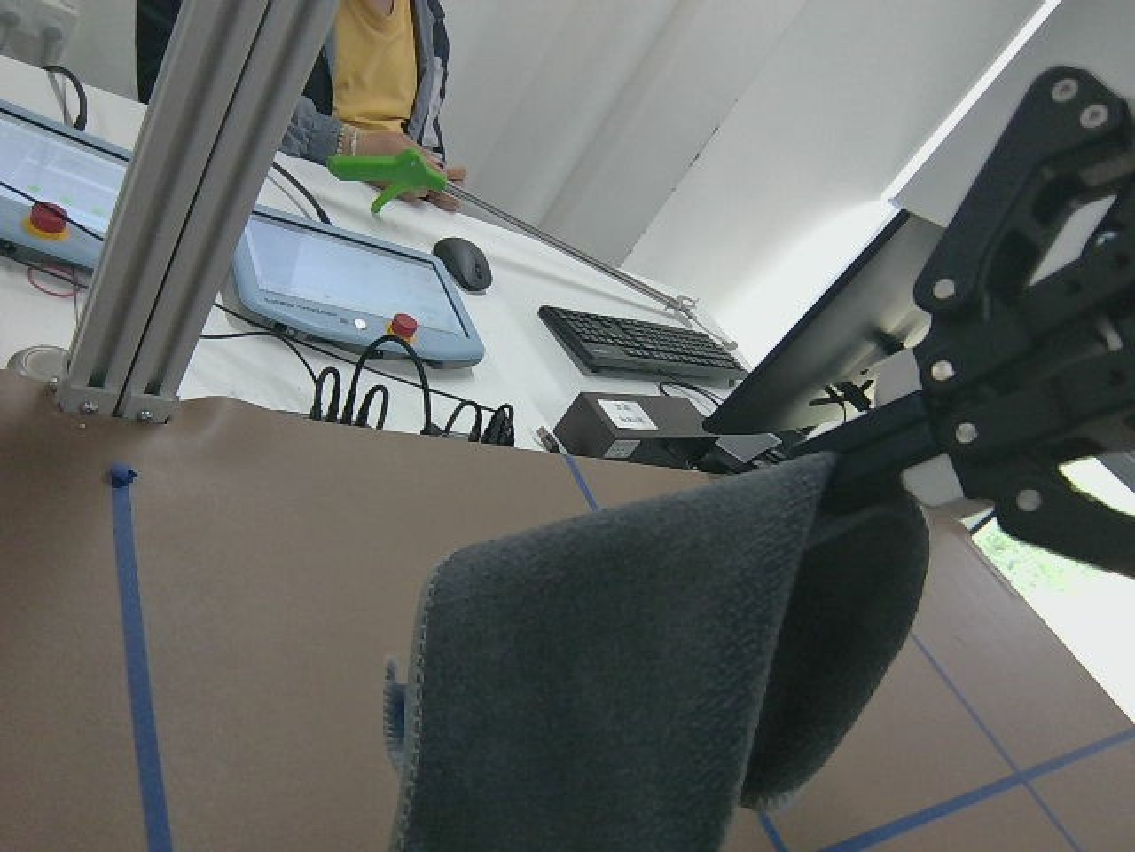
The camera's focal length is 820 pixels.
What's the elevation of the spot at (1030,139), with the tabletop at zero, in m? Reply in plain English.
Relative to the tabletop, the height of the spot at (1030,139) is 0.420m.
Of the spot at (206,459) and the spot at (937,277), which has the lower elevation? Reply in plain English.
Of the spot at (206,459) and the spot at (937,277), the spot at (206,459) is lower.
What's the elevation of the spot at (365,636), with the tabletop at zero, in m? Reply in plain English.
The spot at (365,636) is 0.000m above the tabletop.
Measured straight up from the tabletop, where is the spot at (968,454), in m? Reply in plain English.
Relative to the tabletop, the height of the spot at (968,454) is 0.359m.
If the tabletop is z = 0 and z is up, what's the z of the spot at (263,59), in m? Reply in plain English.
The spot at (263,59) is 0.257m above the tabletop.
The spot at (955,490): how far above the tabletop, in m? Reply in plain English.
Measured up from the tabletop, the spot at (955,490) is at 0.351m.
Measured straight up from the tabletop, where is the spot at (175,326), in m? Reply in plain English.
The spot at (175,326) is 0.084m above the tabletop.
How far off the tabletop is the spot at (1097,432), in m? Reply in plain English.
The spot at (1097,432) is 0.382m above the tabletop.
